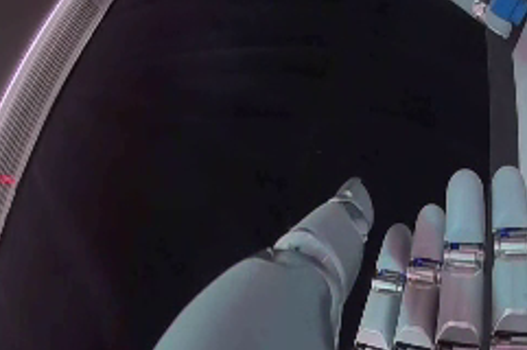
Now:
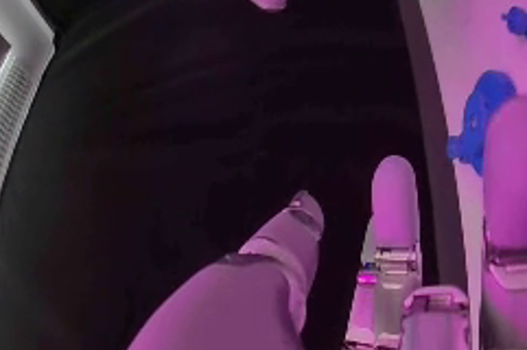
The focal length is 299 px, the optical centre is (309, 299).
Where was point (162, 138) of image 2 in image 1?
[222, 105]
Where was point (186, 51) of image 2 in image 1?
[261, 21]
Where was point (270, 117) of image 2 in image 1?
[334, 116]
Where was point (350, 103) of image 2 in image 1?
[419, 128]
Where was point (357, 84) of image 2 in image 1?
[429, 109]
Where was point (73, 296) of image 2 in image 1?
[105, 234]
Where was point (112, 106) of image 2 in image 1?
[176, 55]
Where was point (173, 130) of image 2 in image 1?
[234, 99]
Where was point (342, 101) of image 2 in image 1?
[410, 123]
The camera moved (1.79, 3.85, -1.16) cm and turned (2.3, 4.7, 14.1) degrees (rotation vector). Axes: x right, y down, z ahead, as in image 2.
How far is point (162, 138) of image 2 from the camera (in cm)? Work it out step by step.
Same point in image 1: (222, 105)
Lens distortion: too large to triangulate
Depth ≈ 65.9 cm
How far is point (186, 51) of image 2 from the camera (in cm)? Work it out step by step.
Same point in image 1: (261, 21)
Lens distortion: too large to triangulate
Depth ≈ 69.4 cm
